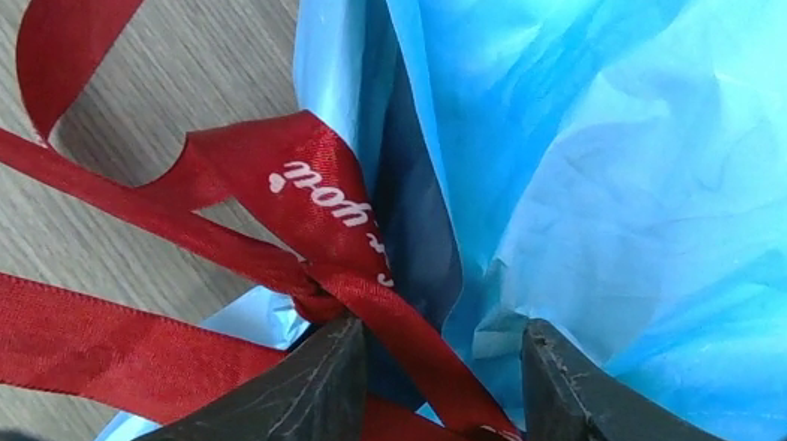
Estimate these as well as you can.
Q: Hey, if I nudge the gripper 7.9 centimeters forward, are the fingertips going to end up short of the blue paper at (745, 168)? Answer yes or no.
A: no
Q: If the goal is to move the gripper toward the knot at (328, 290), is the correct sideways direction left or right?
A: left
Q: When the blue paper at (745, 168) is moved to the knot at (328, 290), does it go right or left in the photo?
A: left
